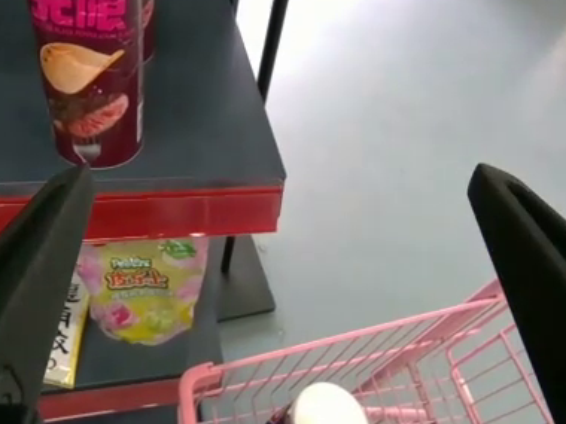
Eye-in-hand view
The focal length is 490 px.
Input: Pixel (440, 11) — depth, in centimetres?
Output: about 253.9cm
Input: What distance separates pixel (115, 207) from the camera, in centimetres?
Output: about 34.1cm
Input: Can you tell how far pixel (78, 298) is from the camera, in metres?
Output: about 0.681m
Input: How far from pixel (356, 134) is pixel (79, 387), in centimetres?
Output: about 141.0cm
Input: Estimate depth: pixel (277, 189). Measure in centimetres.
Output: about 37.2cm
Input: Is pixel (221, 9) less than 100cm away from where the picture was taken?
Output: yep
